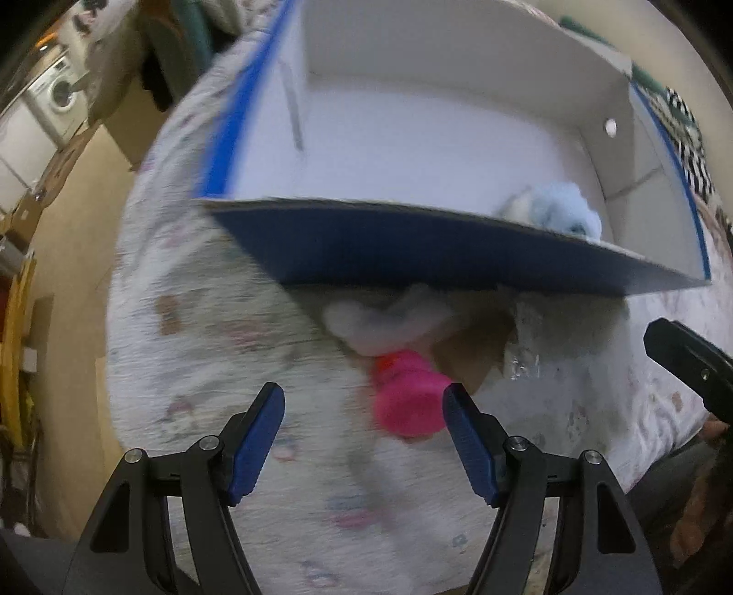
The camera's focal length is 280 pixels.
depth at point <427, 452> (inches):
6
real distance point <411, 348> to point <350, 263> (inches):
3
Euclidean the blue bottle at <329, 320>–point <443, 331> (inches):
Not in the image.
